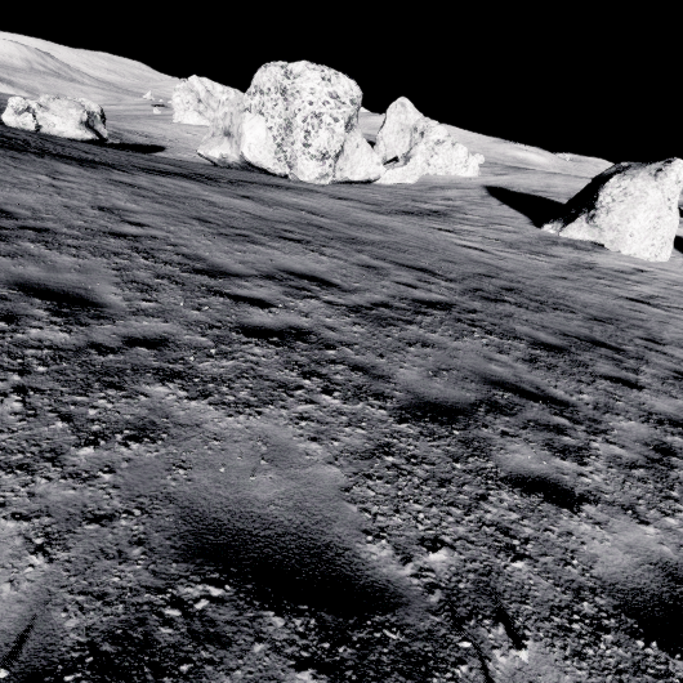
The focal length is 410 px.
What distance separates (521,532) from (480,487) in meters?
0.42

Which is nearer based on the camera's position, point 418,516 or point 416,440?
point 418,516

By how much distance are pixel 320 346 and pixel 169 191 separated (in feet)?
33.3

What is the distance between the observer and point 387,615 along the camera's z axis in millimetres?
2290

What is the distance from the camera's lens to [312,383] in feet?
13.9

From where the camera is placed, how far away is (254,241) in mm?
9106

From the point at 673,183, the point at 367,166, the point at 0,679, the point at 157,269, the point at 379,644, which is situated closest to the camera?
the point at 0,679

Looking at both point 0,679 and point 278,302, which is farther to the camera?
point 278,302

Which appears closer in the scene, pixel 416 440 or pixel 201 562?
pixel 201 562

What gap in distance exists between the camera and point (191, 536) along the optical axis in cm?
235

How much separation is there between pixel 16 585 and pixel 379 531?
77.4 inches

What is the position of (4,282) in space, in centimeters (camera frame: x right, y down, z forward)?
(-386, -68, 443)

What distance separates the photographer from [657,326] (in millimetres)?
11351

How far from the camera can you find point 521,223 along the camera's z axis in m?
24.7

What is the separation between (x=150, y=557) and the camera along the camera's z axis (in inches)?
85.9

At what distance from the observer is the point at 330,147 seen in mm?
26754

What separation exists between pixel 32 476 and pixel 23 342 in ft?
5.67

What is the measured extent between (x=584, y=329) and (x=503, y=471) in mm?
6942

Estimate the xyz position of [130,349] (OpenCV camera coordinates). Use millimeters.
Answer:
(-2051, 73, 3886)

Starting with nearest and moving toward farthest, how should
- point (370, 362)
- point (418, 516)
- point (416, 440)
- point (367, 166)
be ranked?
point (418, 516)
point (416, 440)
point (370, 362)
point (367, 166)

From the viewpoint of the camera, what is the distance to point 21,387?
3.04 metres

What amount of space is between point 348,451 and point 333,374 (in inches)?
48.8

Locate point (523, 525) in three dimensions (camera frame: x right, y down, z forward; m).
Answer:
(1.33, 1.34, 3.23)
